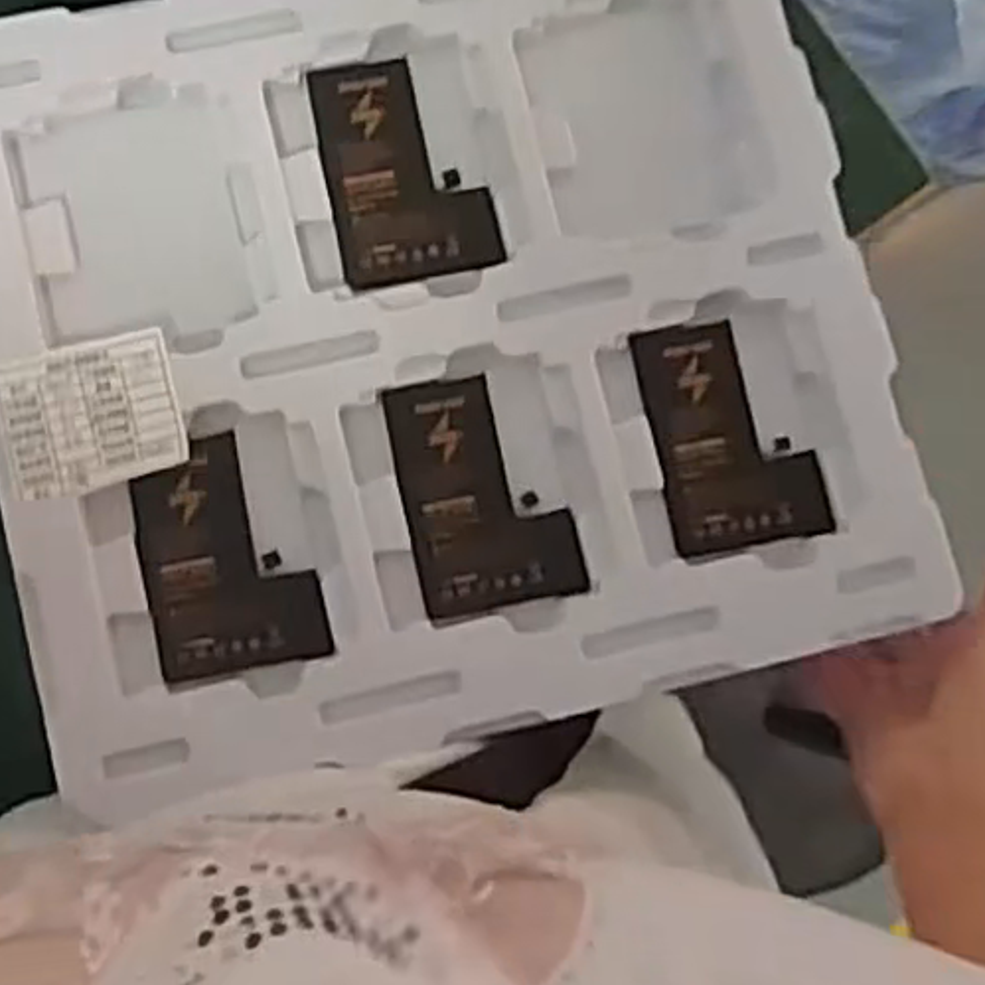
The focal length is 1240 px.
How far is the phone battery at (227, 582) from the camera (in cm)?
42.7
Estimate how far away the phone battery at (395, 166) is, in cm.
44.8
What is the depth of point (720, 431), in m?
0.445
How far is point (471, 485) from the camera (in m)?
0.433
